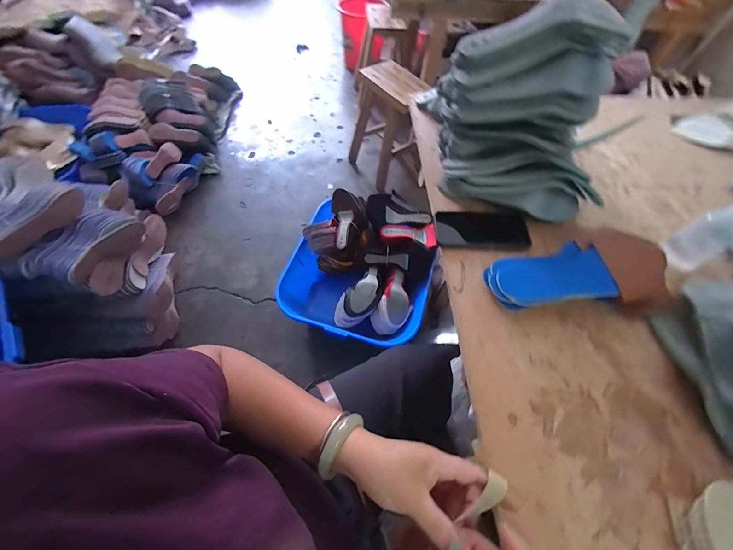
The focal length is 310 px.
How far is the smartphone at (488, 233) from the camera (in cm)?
55.4
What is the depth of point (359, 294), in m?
1.09
